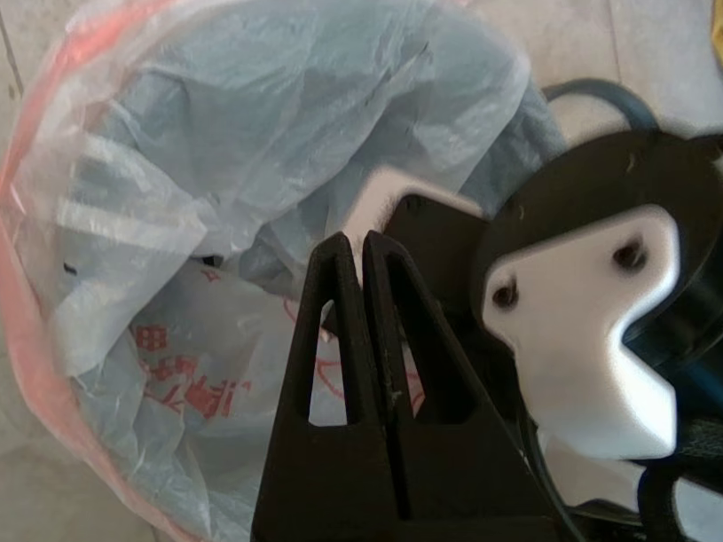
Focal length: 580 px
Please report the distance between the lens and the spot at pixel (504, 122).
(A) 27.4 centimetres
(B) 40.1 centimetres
A
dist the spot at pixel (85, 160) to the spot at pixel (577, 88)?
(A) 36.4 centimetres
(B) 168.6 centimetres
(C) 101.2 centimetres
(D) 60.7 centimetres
D
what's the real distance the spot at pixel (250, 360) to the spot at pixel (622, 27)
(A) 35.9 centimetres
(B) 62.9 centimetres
B
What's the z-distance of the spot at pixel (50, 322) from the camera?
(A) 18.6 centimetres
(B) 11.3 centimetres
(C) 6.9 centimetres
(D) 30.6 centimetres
A
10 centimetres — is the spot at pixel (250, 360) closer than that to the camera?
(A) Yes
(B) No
B
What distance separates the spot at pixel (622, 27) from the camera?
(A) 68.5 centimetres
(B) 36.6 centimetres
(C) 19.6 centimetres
A
